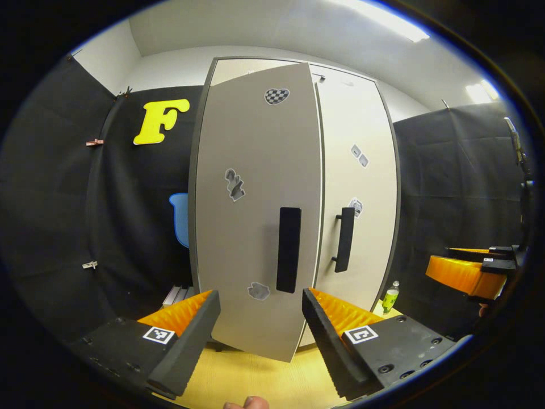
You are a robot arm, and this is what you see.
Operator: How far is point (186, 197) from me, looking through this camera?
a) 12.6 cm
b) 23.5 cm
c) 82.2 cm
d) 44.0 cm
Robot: c) 82.2 cm
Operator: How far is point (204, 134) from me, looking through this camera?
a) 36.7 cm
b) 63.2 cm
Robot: a) 36.7 cm
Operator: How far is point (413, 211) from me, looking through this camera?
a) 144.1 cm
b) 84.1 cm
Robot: b) 84.1 cm
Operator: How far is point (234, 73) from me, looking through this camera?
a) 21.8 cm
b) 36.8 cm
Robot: b) 36.8 cm
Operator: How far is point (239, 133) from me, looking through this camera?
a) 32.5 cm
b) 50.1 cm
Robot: a) 32.5 cm
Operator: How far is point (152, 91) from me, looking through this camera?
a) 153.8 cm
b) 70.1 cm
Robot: b) 70.1 cm
